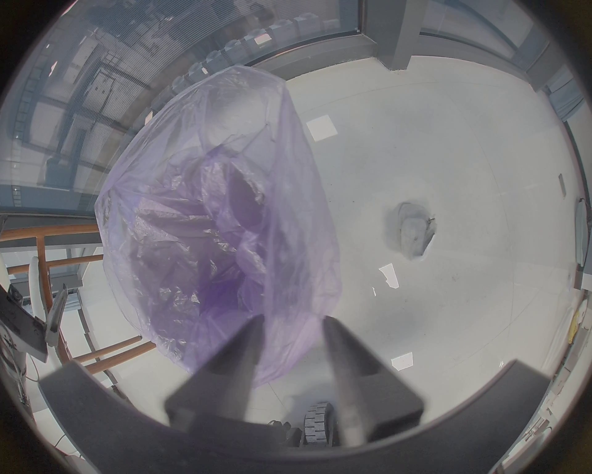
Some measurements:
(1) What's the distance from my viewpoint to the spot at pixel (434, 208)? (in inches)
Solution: 11.0 inches.
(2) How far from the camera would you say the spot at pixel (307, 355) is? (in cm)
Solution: 33.2 centimeters.
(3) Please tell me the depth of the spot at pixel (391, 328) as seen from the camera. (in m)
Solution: 0.294 meters.
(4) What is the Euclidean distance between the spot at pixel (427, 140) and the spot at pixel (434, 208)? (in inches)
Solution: 6.6 inches.
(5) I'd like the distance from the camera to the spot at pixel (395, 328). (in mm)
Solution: 292 millimeters.
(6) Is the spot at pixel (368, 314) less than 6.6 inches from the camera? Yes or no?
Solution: No.
